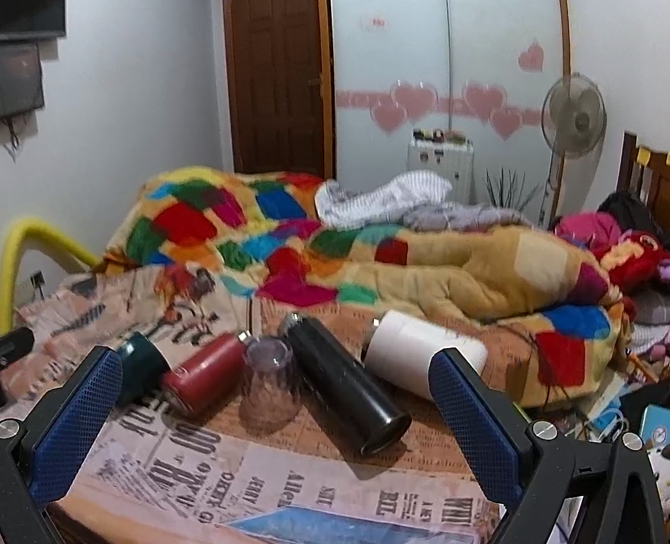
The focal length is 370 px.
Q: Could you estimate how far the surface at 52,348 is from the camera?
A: 52.4cm
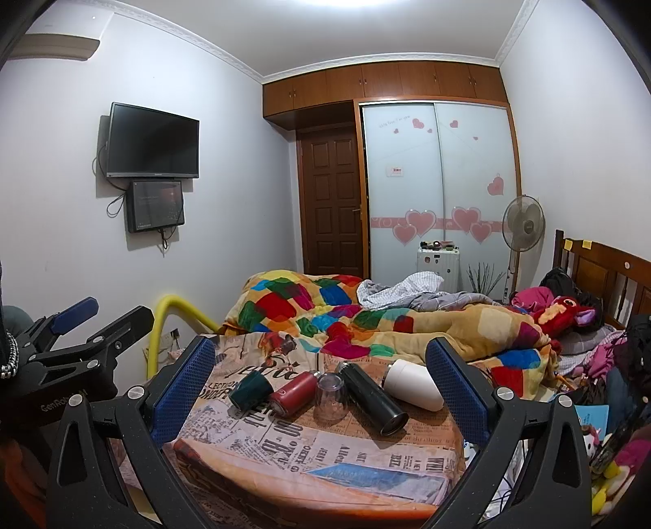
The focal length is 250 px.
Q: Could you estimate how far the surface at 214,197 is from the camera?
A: 180.9cm
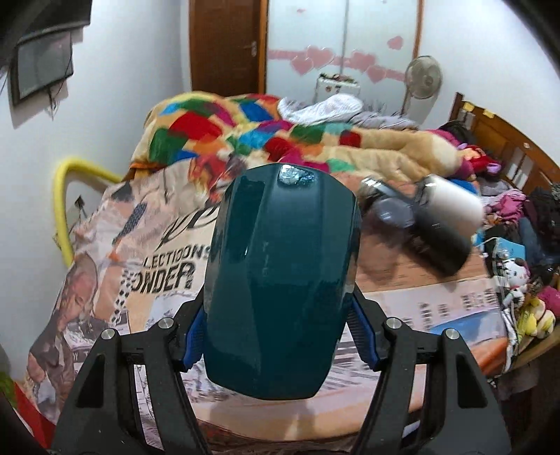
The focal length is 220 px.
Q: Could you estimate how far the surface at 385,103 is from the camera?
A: 177.6cm
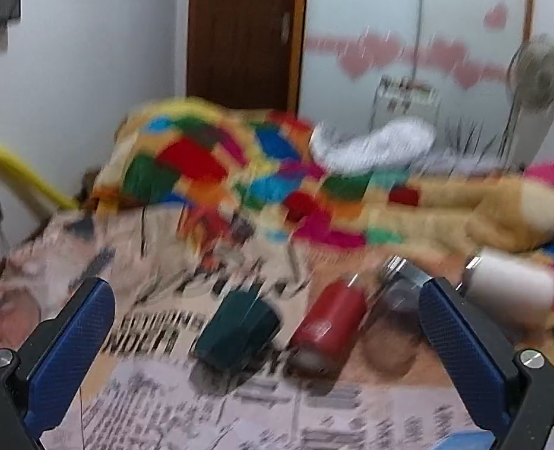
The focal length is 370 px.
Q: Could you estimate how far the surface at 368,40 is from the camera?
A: 196.1cm
